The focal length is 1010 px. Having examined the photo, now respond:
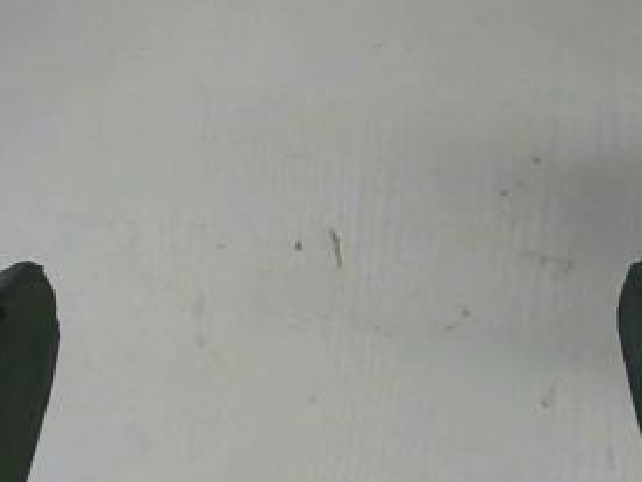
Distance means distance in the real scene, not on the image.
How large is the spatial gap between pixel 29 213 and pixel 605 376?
26.0 centimetres

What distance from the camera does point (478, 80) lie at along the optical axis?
37.2 centimetres

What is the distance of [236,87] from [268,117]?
0.020 m

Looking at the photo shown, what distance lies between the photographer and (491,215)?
0.374m

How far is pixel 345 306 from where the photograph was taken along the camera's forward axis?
15.76 inches

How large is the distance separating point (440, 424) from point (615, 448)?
65 millimetres

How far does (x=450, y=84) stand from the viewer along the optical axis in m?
0.377

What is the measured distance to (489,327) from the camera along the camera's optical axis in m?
0.378

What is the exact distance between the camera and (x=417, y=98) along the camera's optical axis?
1.253 feet

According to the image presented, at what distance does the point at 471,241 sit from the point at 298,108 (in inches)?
3.45

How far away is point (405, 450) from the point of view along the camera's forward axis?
395 millimetres

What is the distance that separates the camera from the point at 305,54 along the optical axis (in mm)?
399

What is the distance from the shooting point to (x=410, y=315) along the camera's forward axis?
15.34 inches

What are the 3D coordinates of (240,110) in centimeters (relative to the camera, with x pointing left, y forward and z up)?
(3.3, 41.2, 5.4)

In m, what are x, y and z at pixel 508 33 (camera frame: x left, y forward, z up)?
(-0.070, 0.367, 0.077)

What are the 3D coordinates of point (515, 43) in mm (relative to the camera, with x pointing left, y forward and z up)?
(-72, 366, 73)
